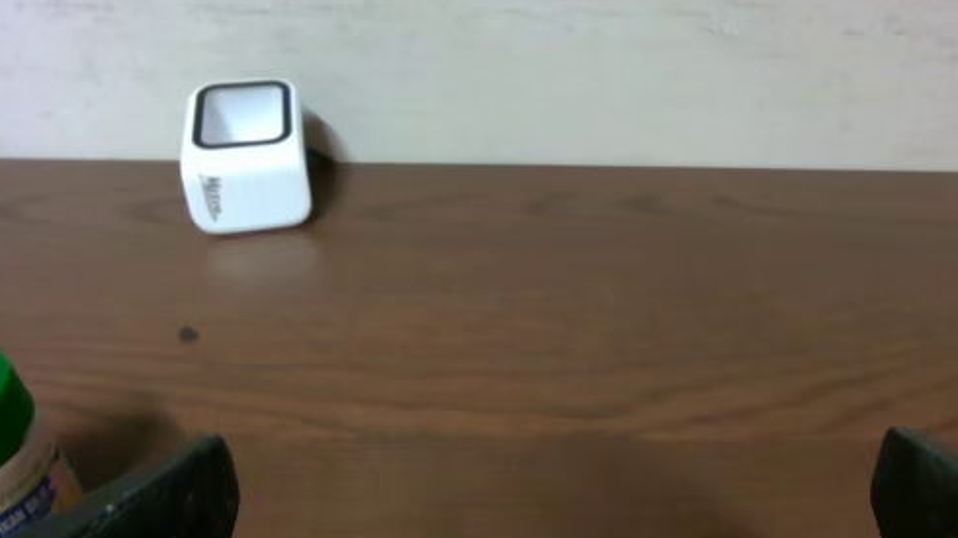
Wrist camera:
The horizontal offset in the image from the tool tip to the green-lidded jar located at 0,480 is 18.3 cm to the left.
For the fingertips to be even with the green-lidded jar located at 0,480, the arm must advance 8.8 cm.
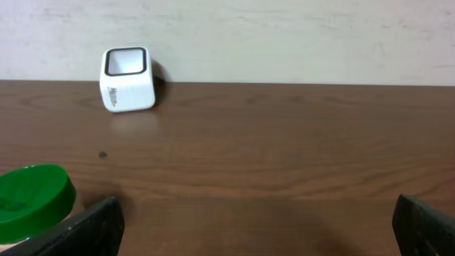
The horizontal offset in the image from the tool tip to the green lid located at 33,191 is 17.5 cm to the left.
For the fingertips to be even with the green lid located at 33,191, the arm must advance 9.5 cm.
